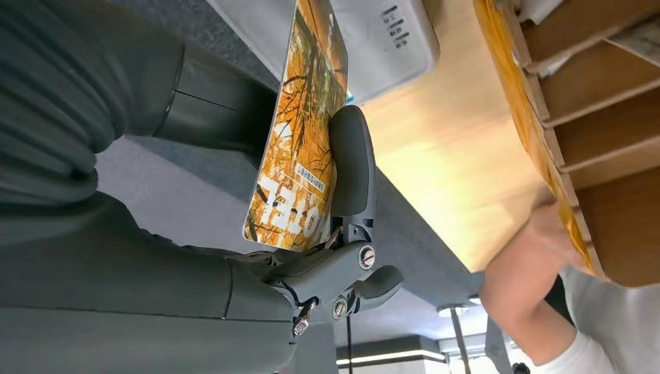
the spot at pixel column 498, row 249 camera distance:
50.4 cm
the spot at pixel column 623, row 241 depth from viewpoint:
18.1 cm
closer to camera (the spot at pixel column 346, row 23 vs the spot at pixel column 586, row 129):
the spot at pixel column 586, row 129
